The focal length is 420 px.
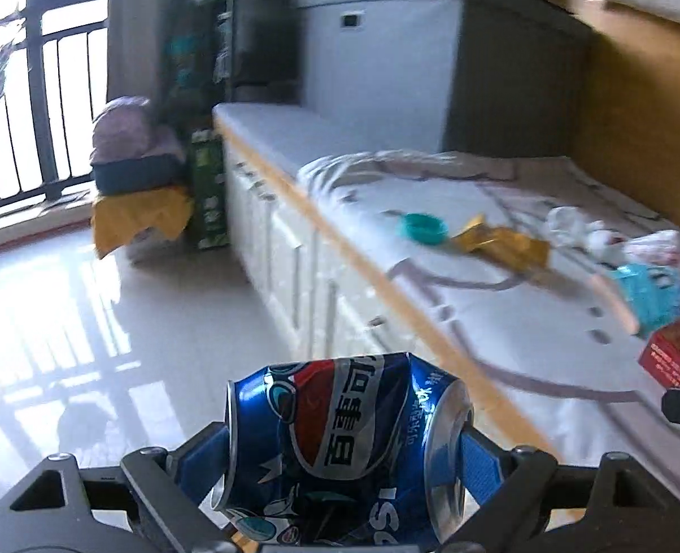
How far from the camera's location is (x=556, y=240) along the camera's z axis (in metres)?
0.496

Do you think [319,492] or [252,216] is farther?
[252,216]

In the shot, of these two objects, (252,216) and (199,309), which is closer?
(252,216)

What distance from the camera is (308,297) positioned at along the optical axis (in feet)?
2.588

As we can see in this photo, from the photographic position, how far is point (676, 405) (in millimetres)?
147

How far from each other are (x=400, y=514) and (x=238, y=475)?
0.177 feet

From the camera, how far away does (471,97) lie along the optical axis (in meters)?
0.642

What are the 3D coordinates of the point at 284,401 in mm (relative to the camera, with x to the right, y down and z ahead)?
(-18, 40, 133)

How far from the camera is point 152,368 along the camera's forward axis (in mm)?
1005

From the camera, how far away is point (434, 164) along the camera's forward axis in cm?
64.8

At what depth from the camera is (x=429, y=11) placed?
0.614 meters

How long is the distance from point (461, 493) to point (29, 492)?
0.418ft

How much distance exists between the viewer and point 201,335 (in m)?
1.122

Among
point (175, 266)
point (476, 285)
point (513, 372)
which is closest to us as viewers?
point (513, 372)

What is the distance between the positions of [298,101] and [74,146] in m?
1.156

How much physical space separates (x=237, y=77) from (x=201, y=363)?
33.67 inches

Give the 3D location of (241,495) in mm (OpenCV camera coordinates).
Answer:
(-32, 70, 120)
